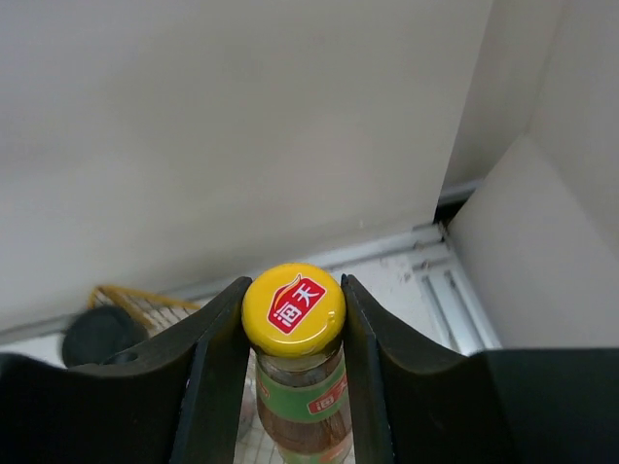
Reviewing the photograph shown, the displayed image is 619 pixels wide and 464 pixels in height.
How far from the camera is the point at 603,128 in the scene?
30.2 cm

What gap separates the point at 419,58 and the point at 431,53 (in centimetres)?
1.0

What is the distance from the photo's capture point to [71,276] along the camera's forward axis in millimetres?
444

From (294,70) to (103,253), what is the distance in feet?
0.96

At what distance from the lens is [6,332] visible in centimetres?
48.9

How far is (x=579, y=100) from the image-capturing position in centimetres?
32.0

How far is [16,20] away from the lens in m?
0.23

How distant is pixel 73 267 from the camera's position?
0.43m

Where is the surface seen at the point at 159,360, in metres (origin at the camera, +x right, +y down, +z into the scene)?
(-0.028, 0.024, 0.072)

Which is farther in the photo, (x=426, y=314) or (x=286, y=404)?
(x=426, y=314)

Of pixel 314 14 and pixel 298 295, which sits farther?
pixel 314 14

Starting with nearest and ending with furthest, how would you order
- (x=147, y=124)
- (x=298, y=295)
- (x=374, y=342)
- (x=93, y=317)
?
1. (x=374, y=342)
2. (x=298, y=295)
3. (x=93, y=317)
4. (x=147, y=124)

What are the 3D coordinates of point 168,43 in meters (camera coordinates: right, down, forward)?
(-0.097, -0.130, 0.263)

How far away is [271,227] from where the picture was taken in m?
0.46

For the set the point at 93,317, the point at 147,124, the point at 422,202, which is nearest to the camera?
the point at 93,317

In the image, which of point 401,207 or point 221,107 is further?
point 401,207

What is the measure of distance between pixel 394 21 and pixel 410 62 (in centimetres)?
4.2

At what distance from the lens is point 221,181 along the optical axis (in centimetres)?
38.1

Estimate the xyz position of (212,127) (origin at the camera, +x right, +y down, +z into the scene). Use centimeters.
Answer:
(-8.2, -8.9, 32.8)

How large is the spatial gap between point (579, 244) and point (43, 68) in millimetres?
458

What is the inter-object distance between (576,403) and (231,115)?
12.74 inches

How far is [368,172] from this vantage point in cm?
42.1

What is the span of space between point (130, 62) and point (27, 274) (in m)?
0.30
